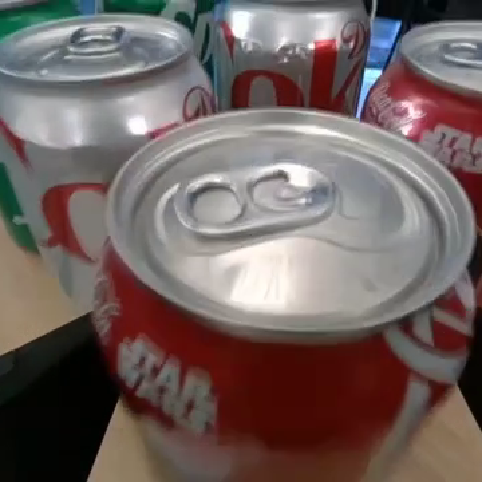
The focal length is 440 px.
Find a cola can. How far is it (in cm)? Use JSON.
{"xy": [101, 85], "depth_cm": 10.1}
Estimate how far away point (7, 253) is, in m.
0.23
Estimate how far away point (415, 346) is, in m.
0.07
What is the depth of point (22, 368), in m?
0.07
